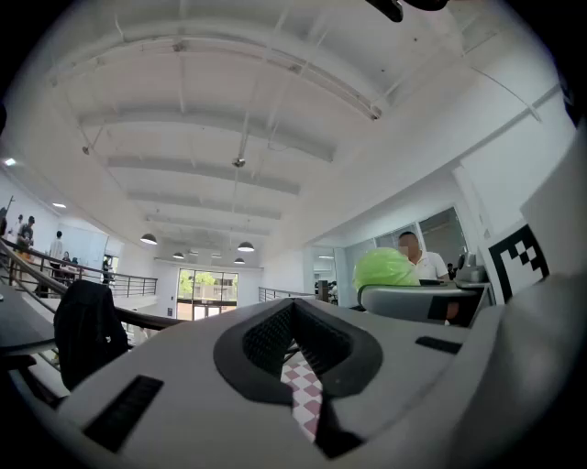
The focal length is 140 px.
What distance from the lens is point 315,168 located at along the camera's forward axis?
3014 mm

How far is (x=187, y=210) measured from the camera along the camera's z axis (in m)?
3.912

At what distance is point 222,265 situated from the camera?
6.100 m

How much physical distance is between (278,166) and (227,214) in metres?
2.550

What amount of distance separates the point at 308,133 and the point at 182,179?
324.9 cm

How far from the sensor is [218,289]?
230.66 inches

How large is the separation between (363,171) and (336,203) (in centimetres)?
76.1

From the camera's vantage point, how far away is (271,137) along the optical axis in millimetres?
2065

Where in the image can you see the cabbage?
(385, 268)

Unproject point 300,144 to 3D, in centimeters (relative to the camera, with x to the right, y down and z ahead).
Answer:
(11.7, -168.0, 230.6)

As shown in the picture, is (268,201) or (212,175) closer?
(212,175)

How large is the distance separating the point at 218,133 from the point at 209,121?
0.834 ft

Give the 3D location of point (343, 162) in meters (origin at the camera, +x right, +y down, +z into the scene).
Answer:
(0.935, -1.365, 2.370)

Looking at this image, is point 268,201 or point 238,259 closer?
point 268,201

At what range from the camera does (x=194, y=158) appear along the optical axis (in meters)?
2.516

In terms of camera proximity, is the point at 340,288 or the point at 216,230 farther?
the point at 216,230

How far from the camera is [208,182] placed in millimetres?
3156

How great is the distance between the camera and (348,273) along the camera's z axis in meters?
4.404
